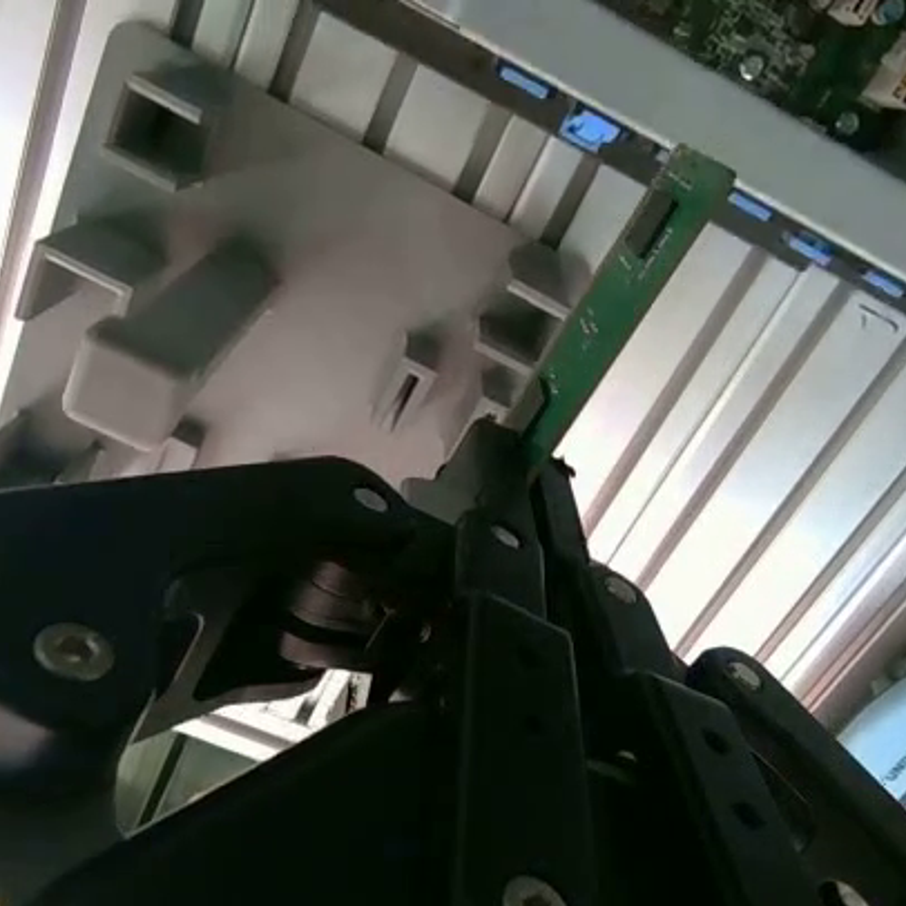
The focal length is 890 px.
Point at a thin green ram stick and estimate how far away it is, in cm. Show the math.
Pixel: (690, 188)
Edges: (524, 431), (710, 161)
Span in pixels = √((710 - 524)² + (431 - 161)²) = 328 px
Actual span ≈ 5.5 cm
Depth = focal length · actual span / span in pixels = 890 · 5.5 / 328 = 14.9 cm
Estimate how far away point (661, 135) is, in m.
0.18
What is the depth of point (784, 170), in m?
0.19
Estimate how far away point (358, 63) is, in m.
0.33
